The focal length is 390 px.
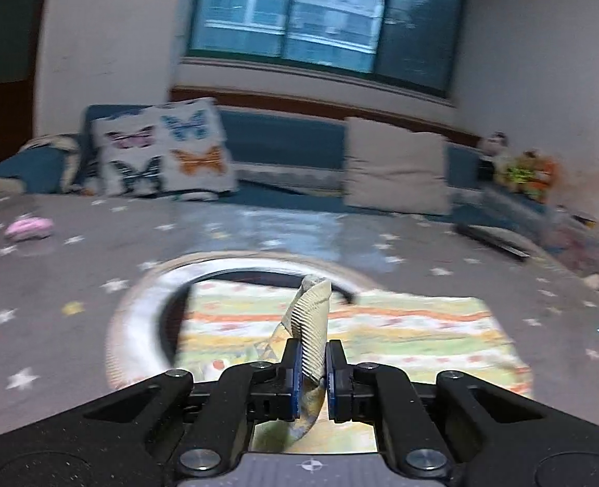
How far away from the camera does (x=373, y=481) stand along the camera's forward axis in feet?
0.17

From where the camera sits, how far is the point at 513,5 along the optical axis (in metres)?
1.98

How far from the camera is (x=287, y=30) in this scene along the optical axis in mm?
2479

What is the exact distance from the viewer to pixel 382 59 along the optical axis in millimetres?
2654

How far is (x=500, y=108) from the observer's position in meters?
2.24

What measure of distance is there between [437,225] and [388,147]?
4.209 feet

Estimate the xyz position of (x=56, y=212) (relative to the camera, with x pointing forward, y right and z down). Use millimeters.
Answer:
(540, -395, -53)

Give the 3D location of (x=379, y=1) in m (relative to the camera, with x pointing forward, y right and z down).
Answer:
(2.463, 0.579, -1.830)

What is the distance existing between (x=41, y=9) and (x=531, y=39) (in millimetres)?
2890

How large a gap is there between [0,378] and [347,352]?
1.018 ft

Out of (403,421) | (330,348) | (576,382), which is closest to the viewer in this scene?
(403,421)

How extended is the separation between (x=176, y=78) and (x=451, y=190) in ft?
6.03

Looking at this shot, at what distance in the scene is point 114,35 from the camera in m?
1.66

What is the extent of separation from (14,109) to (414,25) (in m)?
2.86

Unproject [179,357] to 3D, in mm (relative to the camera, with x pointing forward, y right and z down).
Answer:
(308, -102, 96)

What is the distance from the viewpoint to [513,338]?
39.9 cm

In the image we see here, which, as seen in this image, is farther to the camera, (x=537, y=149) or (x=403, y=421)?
(x=537, y=149)

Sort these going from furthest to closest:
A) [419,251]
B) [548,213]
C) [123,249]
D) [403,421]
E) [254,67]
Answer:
[254,67]
[548,213]
[419,251]
[123,249]
[403,421]

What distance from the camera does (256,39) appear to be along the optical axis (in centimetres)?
247.1

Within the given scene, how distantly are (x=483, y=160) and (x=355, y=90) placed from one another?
1012 mm

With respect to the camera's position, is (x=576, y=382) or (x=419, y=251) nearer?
(x=576, y=382)

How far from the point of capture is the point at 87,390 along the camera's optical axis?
0.25 m

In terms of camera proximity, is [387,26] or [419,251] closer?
[419,251]
